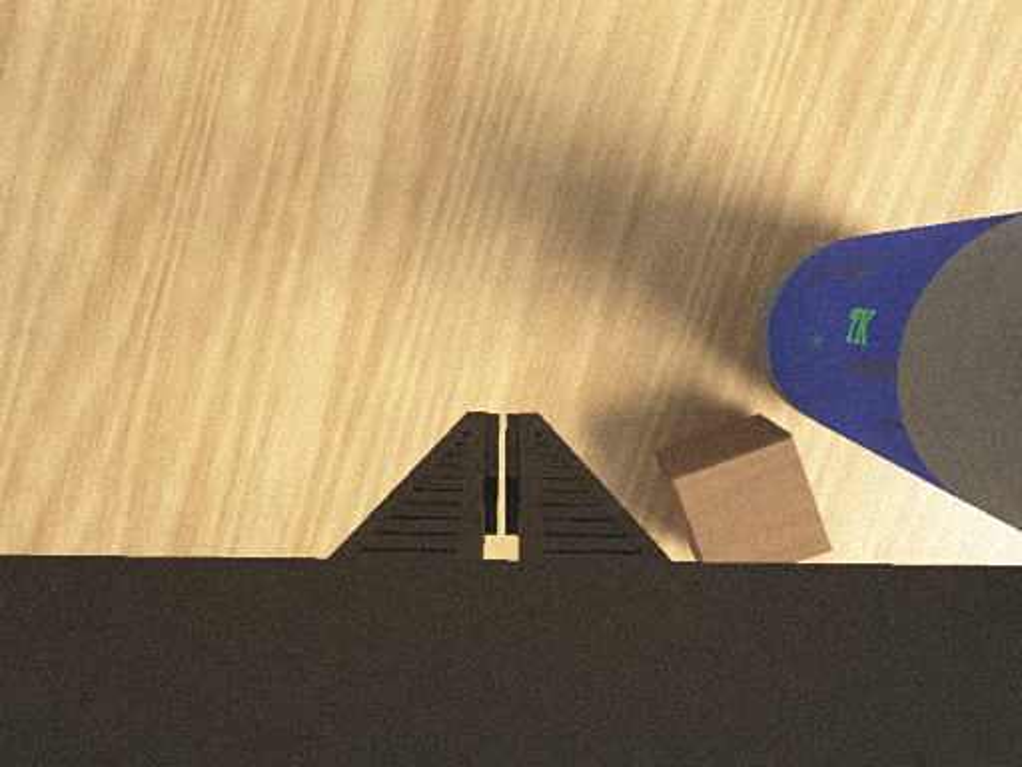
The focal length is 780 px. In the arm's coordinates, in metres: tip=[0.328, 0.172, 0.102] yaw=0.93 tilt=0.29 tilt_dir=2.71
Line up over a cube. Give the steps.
Cube: pixel (743, 494)
Going straight down, the gripper lands at: (525, 369)
Offset right in the picture ≈ 0.064 m
Offset up in the picture ≈ -0.031 m
Picture right, in the arm's axes = (cos(yaw), sin(yaw)) = (cos(0.93), sin(0.93)) = (0.598, 0.802)
Picture up, in the arm's axes = (-sin(yaw), cos(yaw)) = (-0.802, 0.598)
Move = offset right · picture right + offset up · picture up = 0.064 · (0.598, 0.802) + (-0.031) · (-0.802, 0.598) = (0.063, 0.033) m
Goal = tip + move = (0.328, 0.172) + (0.063, 0.033) = (0.391, 0.205) m
Length of the move = √(0.063² + 0.033²) = 0.071 m
Already lined up (within 0.02 m)? 0.071 ≥ 0.02, so no
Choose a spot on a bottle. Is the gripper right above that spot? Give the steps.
Bottle: pixel (911, 352)
Going straight down, the gripper lands at: (525, 369)
Offset right in the picture ≈ 0.075 m
Offset up in the picture ≈ 0.017 m
Picture right, in the arm's axes = (cos(yaw), sin(yaw)) = (cos(0.93), sin(0.93)) = (0.598, 0.802)
Picture up, in the arm's axes = (-sin(yaw), cos(yaw)) = (-0.802, 0.598)
Move = offset right · picture right + offset up · picture up = 0.075 · (0.598, 0.802) + 0.017 · (-0.802, 0.598) = (0.031, 0.070) m
Goal = tip + move = (0.328, 0.172) + (0.031, 0.070) = (0.359, 0.242) m
Length of the move = √(0.031² + 0.070²) = 0.077 m
Lined up (within 0.02 m)? 0.077 ≥ 0.02, so no
